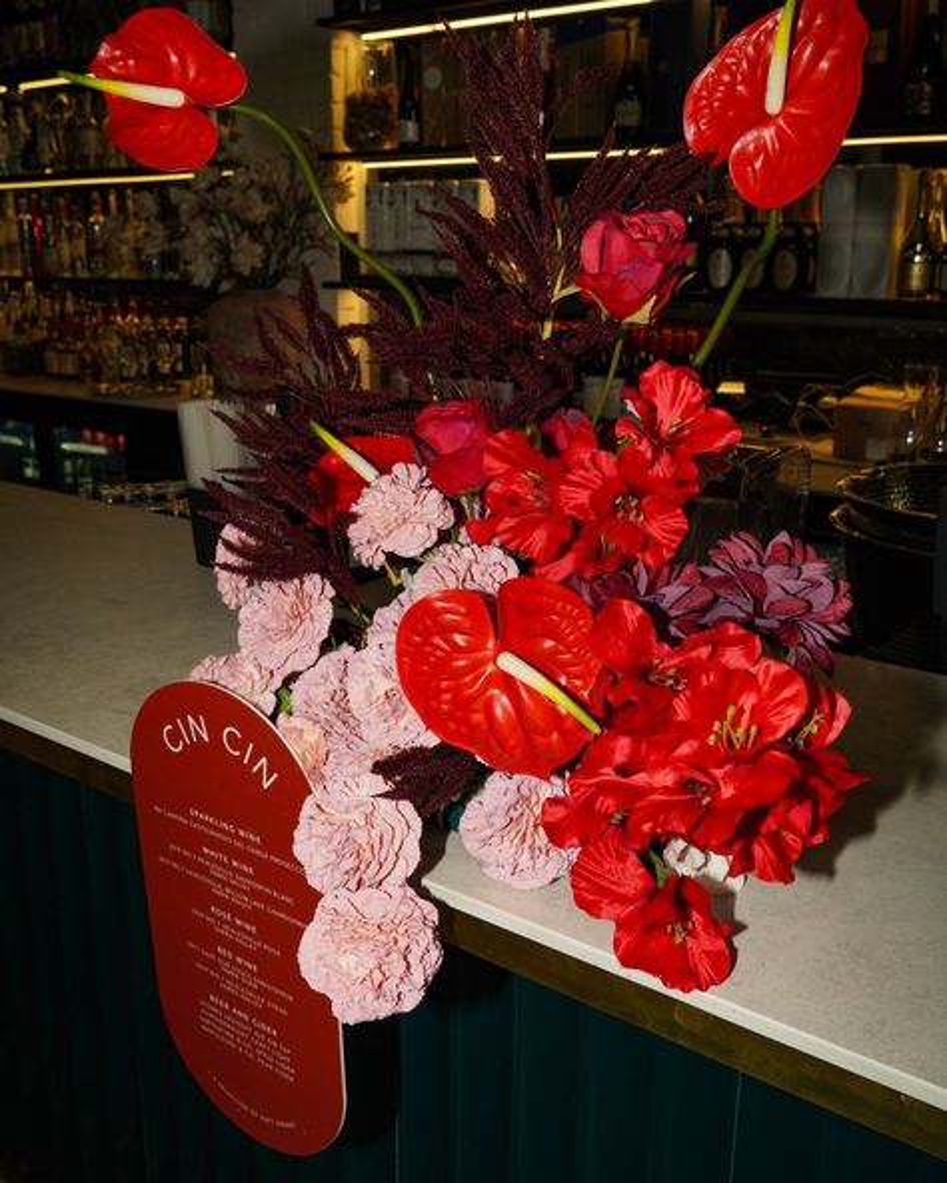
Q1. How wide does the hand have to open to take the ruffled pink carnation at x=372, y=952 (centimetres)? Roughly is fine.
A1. 9 centimetres

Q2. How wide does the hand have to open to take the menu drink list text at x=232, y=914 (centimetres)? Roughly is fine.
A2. 12 centimetres

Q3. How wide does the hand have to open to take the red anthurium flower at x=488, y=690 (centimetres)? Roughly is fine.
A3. 11 centimetres

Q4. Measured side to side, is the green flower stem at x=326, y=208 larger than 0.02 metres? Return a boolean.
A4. false

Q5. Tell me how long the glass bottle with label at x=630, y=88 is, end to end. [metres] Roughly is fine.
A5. 0.24 metres

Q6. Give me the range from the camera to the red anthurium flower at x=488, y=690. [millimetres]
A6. 1106 millimetres

